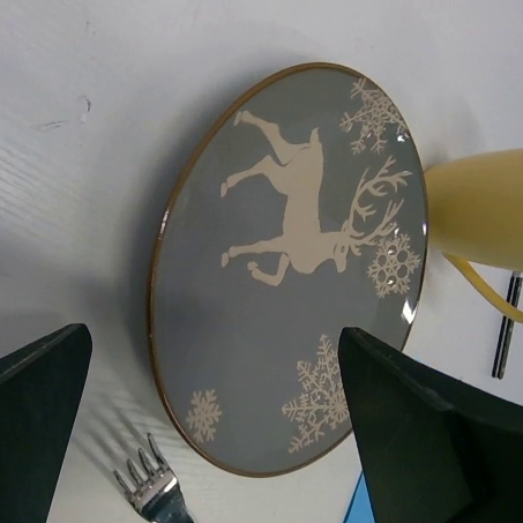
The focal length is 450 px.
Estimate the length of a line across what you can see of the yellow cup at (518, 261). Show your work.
True size ≈ 11.2 cm
Edge pixels: (514, 150), (521, 322)
Apparent size = √((521 − 514)² + (322 − 150)²) = 172 px
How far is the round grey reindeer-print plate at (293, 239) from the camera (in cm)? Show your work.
True size ≈ 20.2 cm
Edge pixels: (244, 473), (330, 65)
Apparent size = √((330 − 244)² + (473 − 65)²) = 417 px
Distance from the camera = focal length × true size / apparent size = 450 × 20.2 / 417 = 21.8 cm
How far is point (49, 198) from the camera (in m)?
0.160
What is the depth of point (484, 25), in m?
0.343
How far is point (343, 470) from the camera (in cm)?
32.5
